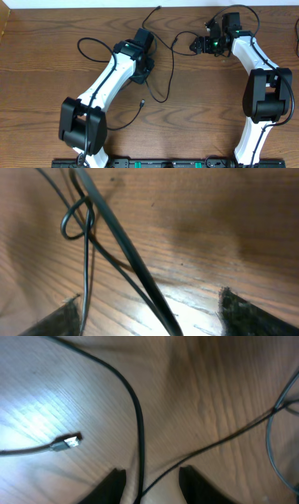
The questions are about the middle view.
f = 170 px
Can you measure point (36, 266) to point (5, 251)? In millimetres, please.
96mm
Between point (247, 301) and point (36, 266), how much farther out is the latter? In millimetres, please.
119mm
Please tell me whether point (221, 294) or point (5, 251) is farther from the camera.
Point (5, 251)
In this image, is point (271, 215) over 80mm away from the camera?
Yes
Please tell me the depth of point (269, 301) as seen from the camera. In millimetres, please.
121mm
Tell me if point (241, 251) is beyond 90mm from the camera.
Yes
